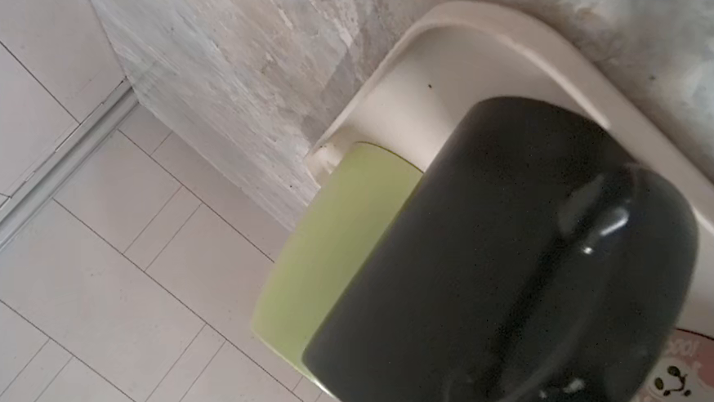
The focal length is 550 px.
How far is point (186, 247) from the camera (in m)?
0.81
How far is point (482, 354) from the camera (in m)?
0.14
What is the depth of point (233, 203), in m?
0.84
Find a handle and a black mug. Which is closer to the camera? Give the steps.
Handle: at (581, 339), depth ≈ 11.7 cm
Black mug: at (488, 342), depth ≈ 14.0 cm
Comparison: 11.7 < 14.0
Closer: handle
